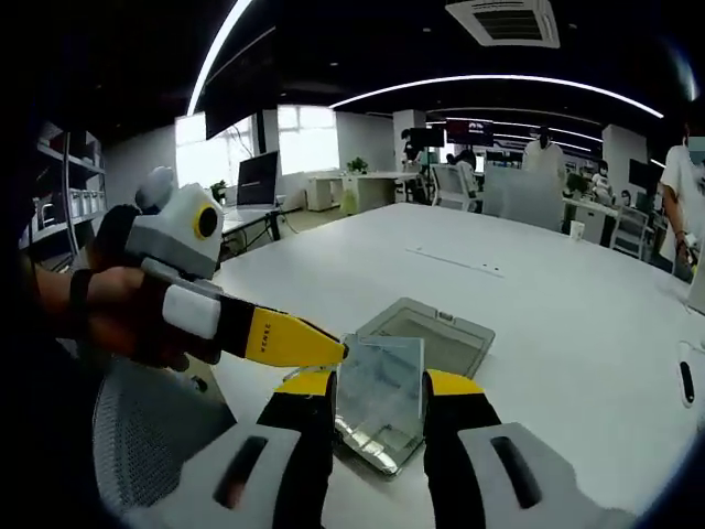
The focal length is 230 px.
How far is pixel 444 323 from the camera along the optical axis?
12.95 inches

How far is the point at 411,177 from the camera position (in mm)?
3914

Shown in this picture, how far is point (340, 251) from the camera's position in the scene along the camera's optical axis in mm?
694

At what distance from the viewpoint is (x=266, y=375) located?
0.942 ft

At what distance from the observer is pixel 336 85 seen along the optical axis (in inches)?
145.19

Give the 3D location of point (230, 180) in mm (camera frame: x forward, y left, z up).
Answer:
(3645, 2677, 1703)

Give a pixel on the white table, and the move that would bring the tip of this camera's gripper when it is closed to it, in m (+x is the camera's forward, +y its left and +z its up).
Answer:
(528, 320), offset (0.222, -0.277, -0.038)

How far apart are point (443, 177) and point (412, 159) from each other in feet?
7.431

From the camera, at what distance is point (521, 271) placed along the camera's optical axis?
513 millimetres

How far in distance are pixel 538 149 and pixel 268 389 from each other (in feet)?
8.053

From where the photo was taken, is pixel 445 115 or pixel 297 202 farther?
pixel 445 115

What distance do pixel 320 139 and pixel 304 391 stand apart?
227.24 inches

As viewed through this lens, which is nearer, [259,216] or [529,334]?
[529,334]

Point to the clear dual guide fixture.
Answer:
[381,380]

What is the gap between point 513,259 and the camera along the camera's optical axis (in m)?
0.579

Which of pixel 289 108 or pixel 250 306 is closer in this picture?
pixel 250 306

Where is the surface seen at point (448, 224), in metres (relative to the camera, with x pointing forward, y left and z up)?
(0.907, -0.320, 0.184)

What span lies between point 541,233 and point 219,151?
4.841 meters

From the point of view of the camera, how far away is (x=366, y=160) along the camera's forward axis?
5.810 meters
